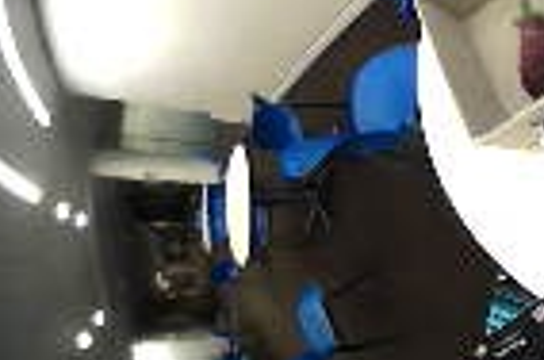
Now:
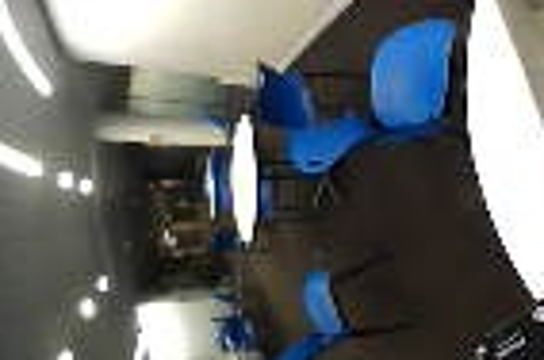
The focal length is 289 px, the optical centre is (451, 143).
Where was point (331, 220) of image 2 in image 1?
[323, 246]
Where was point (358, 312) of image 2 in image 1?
[351, 324]
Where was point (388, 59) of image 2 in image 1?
[368, 81]
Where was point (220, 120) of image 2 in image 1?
[211, 157]
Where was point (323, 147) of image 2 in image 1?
[311, 152]
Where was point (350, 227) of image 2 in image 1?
[341, 249]
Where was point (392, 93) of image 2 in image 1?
[371, 111]
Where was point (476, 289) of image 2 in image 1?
[462, 293]
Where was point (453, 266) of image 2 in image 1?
[440, 273]
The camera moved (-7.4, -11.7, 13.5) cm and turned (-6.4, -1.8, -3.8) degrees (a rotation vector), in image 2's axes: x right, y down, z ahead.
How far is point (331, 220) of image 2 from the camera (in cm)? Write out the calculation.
In image 1: (323, 246)
Lens distortion: too large to triangulate
Depth ≈ 242.1 cm
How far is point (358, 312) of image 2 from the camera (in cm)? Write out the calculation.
In image 1: (351, 324)
Lens distortion: too large to triangulate
Depth ≈ 210.3 cm
